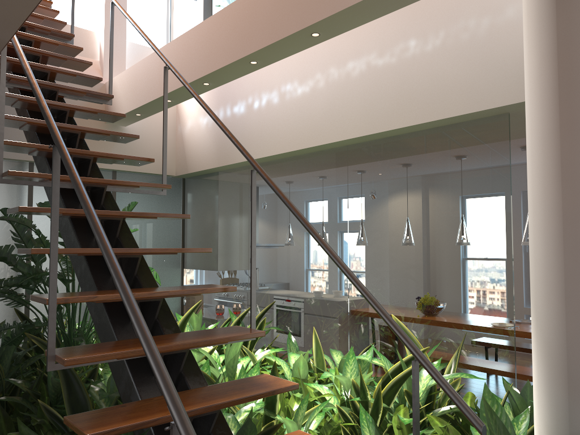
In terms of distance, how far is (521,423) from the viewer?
202cm

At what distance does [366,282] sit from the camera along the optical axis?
350 centimetres

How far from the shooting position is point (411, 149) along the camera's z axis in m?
3.26

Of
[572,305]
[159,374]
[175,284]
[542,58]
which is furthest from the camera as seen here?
[175,284]

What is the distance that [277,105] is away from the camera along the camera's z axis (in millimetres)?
4078

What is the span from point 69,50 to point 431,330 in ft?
10.7

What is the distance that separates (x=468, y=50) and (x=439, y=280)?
1346mm

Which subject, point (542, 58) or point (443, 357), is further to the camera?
point (443, 357)

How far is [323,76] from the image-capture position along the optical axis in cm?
369

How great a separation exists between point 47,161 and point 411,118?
6.83ft

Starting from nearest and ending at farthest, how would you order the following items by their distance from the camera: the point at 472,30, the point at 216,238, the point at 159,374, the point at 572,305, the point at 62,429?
the point at 159,374
the point at 572,305
the point at 62,429
the point at 472,30
the point at 216,238

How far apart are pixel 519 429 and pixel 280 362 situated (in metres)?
1.45

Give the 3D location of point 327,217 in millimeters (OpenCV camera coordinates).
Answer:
(285, 2, 3805)

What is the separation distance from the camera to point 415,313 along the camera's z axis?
319 cm

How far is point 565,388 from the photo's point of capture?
1618 millimetres

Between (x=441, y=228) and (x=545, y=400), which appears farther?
(x=441, y=228)

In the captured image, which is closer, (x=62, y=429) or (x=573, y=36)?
(x=573, y=36)

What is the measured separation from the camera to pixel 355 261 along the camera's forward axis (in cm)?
358

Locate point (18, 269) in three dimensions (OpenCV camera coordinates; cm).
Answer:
(-177, 34, 327)

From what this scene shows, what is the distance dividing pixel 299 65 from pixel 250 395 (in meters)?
2.82

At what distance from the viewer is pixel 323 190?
3.85m

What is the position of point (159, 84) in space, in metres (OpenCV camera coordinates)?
(-1.04, -1.06, 3.99)

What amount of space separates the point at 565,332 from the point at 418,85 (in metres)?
1.86
